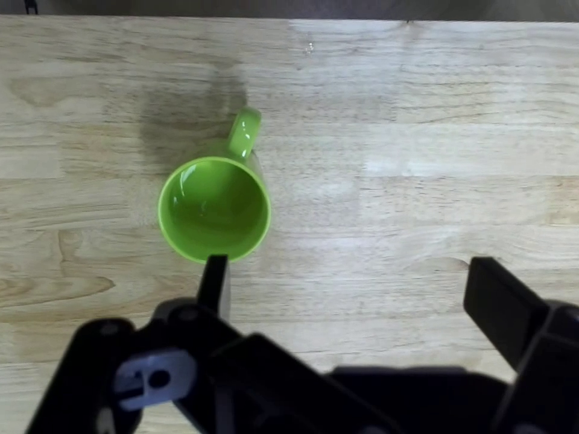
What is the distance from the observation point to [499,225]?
1.525 feet

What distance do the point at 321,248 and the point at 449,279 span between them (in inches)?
5.72

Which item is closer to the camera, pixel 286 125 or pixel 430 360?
pixel 286 125

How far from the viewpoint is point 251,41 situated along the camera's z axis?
381mm

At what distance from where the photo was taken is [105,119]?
1.278 feet

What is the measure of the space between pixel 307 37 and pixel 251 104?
0.075m

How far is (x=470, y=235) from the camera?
466 mm

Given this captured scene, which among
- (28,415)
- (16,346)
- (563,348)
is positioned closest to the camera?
(563,348)

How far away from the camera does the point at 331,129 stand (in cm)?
41.4

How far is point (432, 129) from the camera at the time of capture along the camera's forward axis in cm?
42.4

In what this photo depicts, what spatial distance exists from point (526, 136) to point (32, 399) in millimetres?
588

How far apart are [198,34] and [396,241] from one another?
274 mm

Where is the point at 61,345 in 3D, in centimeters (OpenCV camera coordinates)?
(-24.4, 13.8, 46.2)

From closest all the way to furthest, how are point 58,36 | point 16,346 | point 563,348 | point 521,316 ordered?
point 563,348, point 521,316, point 58,36, point 16,346

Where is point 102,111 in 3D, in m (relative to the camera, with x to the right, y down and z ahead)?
(-0.166, -0.094, 0.387)

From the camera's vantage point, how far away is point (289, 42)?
0.384 m

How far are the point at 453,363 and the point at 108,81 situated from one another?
472 mm

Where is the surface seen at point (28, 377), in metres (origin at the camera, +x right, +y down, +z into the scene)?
(-0.287, 0.177, 0.471)

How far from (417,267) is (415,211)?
0.209 ft

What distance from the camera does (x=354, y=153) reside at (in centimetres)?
42.4

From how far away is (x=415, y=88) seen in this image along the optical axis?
0.409 m

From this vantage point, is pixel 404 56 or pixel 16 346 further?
pixel 16 346
